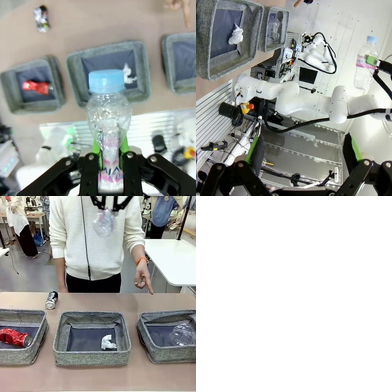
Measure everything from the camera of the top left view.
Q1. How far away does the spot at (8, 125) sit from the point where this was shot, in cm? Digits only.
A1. 199.0

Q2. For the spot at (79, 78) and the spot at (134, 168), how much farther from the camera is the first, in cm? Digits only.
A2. 51.5

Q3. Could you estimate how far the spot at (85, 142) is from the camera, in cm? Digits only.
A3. 91.1

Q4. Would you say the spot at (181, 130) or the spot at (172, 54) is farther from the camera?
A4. spot at (181, 130)

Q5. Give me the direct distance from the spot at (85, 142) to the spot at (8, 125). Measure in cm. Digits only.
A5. 168.6

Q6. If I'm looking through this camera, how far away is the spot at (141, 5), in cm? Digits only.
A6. 47.3

